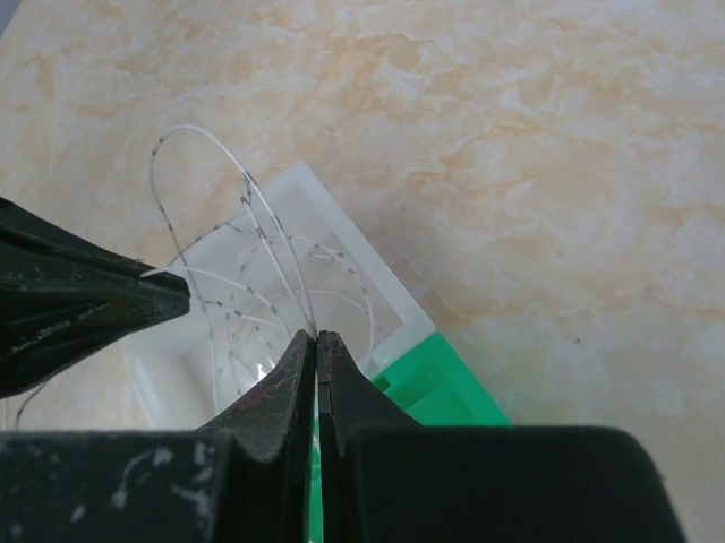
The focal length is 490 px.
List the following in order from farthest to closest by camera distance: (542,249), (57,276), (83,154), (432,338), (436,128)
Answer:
(83,154) > (436,128) > (542,249) > (432,338) > (57,276)

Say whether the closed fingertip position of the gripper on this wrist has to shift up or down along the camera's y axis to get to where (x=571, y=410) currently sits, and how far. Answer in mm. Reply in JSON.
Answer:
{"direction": "down", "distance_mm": 54}

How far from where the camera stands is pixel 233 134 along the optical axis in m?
0.386

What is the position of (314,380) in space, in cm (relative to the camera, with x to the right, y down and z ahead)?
(-1.1, 2.5, 11.2)

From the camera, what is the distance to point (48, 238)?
165mm

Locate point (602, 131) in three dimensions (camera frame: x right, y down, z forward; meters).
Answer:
(0.146, -0.086, 0.308)

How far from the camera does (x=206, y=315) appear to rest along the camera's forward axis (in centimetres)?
33.9

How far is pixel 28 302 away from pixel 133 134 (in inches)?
11.80

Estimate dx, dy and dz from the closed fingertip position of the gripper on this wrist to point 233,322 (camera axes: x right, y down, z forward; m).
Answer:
(-0.077, 0.014, 0.188)

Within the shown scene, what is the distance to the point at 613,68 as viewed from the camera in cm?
31.7

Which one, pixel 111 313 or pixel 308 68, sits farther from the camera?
pixel 308 68

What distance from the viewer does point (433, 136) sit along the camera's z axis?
13.31 inches

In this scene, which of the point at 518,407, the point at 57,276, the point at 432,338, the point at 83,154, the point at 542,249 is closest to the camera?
the point at 57,276

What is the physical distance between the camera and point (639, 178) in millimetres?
295

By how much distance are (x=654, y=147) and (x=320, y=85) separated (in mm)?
230

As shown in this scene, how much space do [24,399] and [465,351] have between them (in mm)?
344

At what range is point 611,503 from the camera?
3.2cm

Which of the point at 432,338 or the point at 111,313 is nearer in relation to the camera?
the point at 111,313

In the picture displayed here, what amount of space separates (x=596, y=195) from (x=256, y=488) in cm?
30.1

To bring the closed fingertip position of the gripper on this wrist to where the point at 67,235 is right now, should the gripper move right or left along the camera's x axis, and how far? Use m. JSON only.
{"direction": "left", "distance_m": 0.096}

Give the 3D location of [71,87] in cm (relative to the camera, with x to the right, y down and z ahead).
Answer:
(-28.3, -17.9, 45.7)

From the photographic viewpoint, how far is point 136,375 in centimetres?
29.8

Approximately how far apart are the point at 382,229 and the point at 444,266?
0.049 metres

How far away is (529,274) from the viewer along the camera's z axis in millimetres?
296

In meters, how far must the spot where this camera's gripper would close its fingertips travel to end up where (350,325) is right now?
0.166

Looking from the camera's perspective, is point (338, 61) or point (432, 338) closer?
point (432, 338)

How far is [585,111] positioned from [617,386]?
16.9 centimetres
